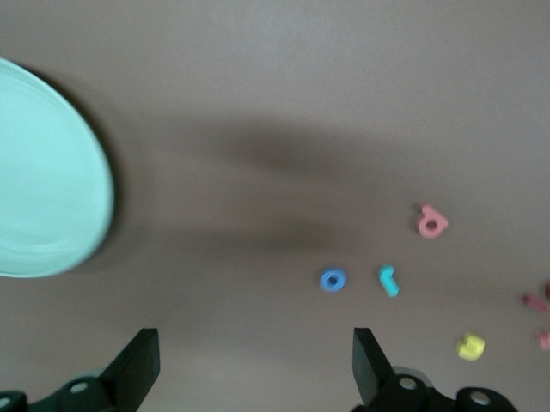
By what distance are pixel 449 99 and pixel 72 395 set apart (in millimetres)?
313

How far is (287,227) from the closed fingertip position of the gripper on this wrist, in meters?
0.168

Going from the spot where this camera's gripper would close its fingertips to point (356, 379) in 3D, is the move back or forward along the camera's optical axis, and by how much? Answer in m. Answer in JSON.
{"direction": "back", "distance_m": 0.021}

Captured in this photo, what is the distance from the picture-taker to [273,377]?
396 millimetres

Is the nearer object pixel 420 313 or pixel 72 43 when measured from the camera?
pixel 72 43

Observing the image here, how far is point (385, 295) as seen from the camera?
353mm

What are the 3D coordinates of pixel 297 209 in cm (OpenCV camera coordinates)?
(1.9, 0.0, 31.8)

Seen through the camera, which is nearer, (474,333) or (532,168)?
(532,168)

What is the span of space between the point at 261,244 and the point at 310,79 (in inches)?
6.27

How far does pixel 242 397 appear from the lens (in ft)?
1.343

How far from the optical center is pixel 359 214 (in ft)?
1.047

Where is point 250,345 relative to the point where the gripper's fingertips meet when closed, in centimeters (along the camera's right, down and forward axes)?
(-2.1, 9.3, 21.5)

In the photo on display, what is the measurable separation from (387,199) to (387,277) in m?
0.084

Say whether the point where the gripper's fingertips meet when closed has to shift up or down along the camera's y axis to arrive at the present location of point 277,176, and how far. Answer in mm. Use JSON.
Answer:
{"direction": "up", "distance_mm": 93}

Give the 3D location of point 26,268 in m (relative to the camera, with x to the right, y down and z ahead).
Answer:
(-0.243, 0.057, 0.319)

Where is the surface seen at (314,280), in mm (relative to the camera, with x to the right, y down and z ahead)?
(38, 73, 347)

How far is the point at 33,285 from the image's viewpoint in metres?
0.352

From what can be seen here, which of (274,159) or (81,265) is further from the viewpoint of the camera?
(81,265)

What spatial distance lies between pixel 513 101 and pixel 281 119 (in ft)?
0.649

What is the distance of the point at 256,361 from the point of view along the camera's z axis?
388 millimetres

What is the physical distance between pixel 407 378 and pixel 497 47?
279mm

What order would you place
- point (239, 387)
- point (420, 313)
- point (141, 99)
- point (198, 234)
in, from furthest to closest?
1. point (239, 387)
2. point (420, 313)
3. point (198, 234)
4. point (141, 99)

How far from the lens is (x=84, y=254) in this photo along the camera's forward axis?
1.012 feet

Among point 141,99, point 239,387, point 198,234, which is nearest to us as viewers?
point 141,99

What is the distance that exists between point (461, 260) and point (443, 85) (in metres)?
0.174

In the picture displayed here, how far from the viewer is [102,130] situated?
29.2 cm

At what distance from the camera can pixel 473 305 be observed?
356mm
